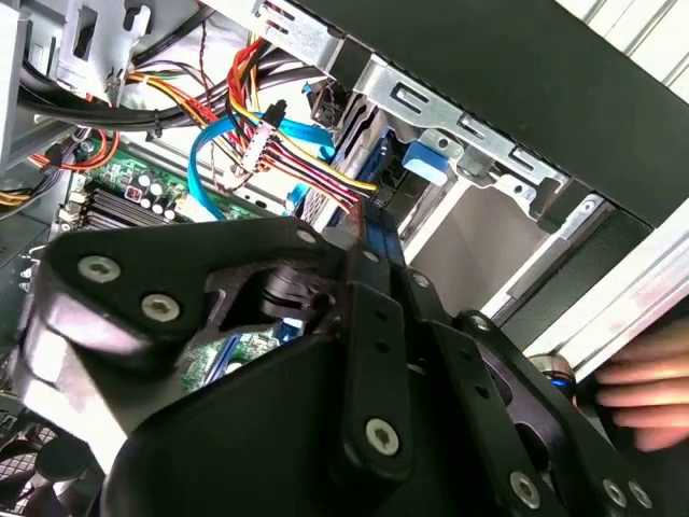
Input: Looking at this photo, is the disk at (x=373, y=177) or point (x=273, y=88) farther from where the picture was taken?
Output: Point (x=273, y=88)
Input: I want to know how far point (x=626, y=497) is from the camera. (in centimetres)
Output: Roughly 7.9 centimetres
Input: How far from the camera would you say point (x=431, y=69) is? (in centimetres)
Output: Roughly 12.6 centimetres
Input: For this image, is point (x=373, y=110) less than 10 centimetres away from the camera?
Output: No
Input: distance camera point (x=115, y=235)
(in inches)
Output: Roughly 3.1 inches
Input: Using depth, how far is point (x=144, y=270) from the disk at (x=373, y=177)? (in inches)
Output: Roughly 4.3 inches
